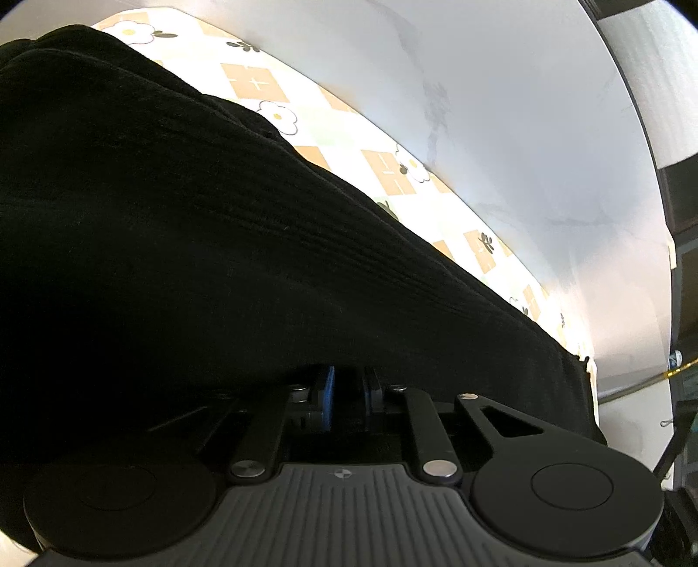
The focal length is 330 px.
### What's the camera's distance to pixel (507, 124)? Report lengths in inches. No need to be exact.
about 14 in

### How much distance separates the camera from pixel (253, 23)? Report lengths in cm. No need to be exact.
about 27 cm

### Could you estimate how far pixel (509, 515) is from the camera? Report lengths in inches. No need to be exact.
about 2 in

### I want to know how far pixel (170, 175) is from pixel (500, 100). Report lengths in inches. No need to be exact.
about 15 in

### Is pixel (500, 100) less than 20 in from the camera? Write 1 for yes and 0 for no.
1

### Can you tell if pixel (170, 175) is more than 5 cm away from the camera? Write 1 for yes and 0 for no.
1

